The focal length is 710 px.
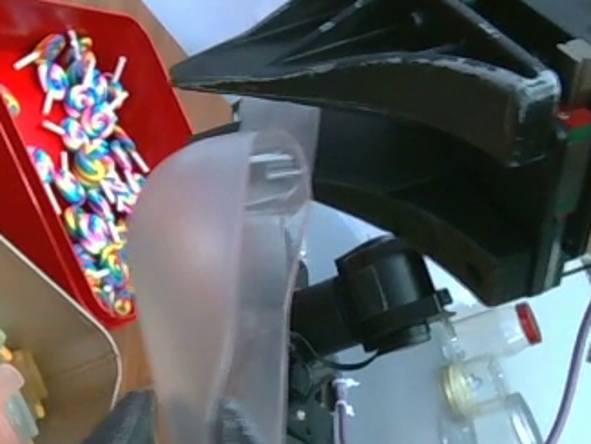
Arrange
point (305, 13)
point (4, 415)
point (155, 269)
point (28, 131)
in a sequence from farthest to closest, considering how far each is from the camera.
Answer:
point (28, 131), point (4, 415), point (305, 13), point (155, 269)

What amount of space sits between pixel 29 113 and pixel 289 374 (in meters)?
0.297

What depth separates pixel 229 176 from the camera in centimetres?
17.2

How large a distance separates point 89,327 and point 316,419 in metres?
0.317

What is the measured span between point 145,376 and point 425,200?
0.900 ft

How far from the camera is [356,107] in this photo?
21.3cm

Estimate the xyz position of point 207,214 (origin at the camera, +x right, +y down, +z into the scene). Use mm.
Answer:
(-21, -2, 165)

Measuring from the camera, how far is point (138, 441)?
0.353ft

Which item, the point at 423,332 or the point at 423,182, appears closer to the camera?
the point at 423,182

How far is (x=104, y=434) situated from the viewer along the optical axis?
0.357 feet

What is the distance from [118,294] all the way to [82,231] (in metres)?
0.044

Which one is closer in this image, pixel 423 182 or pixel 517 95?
pixel 517 95

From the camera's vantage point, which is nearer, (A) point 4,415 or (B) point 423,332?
(A) point 4,415

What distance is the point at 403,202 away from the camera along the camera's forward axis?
0.735 feet

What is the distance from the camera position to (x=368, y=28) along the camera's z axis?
230 millimetres

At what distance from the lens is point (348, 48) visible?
0.226m

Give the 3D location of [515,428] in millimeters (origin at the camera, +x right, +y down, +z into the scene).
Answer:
(296, 280, 965)

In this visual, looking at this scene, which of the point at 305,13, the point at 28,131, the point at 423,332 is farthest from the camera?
the point at 423,332

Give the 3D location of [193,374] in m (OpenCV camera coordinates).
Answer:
(-0.023, 0.034, 0.157)

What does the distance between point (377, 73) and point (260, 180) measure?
45mm

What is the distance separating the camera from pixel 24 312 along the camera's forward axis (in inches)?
12.73

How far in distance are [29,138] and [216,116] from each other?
0.288 metres

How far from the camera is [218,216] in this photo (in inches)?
6.52
